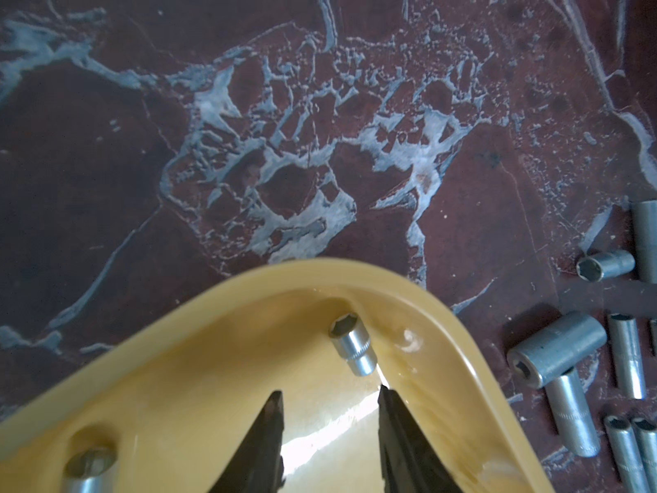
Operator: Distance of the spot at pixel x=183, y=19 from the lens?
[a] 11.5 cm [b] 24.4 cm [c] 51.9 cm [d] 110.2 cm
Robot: a
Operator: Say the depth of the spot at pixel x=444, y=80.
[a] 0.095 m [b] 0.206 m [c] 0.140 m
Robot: c
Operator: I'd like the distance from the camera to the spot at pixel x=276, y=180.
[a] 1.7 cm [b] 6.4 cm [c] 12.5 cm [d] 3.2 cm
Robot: c
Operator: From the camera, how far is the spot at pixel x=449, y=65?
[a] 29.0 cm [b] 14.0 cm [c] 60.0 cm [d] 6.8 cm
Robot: b
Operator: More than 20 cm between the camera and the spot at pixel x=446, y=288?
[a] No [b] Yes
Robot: a
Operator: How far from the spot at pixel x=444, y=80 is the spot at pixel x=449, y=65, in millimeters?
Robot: 8 mm
